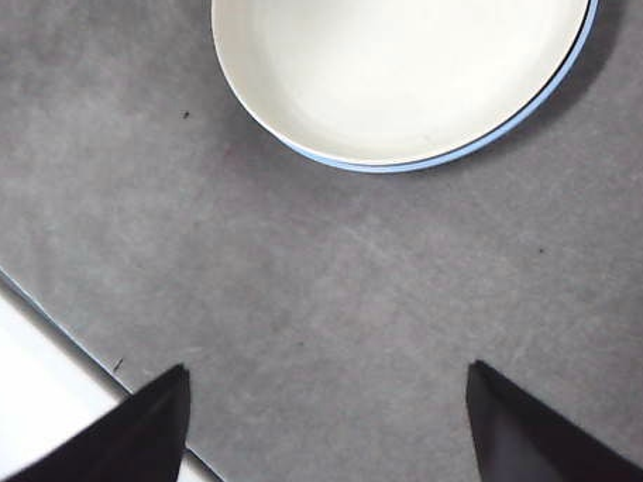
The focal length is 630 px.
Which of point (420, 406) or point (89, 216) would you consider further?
point (89, 216)

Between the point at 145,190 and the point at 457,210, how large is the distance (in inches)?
7.54

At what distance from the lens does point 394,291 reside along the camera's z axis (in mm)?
325

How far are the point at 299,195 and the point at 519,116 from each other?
0.124m

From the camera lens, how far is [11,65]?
1.506 ft

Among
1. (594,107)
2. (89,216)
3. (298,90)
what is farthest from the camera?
(89,216)

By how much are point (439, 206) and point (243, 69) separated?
14.3 centimetres

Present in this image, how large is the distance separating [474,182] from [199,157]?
0.545ft

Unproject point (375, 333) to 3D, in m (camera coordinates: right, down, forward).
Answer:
(0.028, 0.047, 0.323)

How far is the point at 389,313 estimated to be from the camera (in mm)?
323

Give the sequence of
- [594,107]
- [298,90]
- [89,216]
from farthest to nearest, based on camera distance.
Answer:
[89,216]
[298,90]
[594,107]

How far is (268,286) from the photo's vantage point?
34.9 centimetres

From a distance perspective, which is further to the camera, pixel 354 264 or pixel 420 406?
pixel 354 264

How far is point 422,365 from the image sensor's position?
311 millimetres

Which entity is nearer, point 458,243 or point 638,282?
point 638,282

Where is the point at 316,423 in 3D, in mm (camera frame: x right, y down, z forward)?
(-2, 92, 321)

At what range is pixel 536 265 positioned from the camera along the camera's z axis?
30.4 centimetres

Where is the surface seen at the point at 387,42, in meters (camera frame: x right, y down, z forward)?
(0.037, -0.111, 0.355)

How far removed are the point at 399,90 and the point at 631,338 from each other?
16.9 cm

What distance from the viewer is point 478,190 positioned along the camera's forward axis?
32.3 centimetres

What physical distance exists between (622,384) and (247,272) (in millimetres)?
195

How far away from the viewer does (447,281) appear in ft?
1.039

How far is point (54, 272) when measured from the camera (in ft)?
1.311
